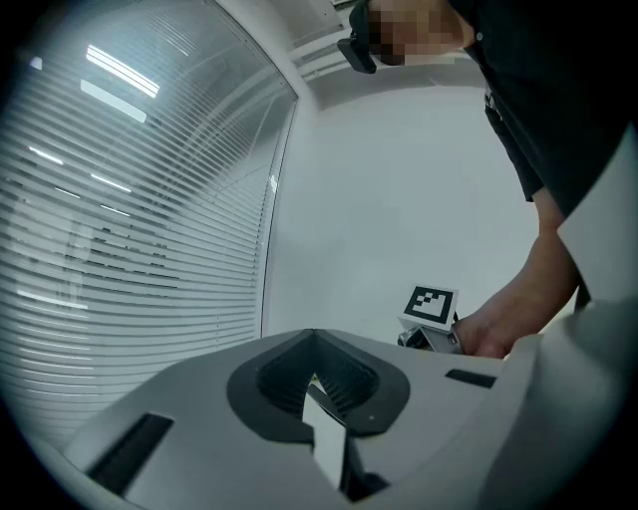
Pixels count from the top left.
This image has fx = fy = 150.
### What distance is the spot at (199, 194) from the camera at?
340 mm.

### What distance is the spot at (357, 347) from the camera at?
76 mm.

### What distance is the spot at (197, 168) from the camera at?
323 mm.

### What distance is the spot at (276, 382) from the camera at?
65 mm.

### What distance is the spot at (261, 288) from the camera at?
555 mm.

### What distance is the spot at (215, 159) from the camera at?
366 mm.

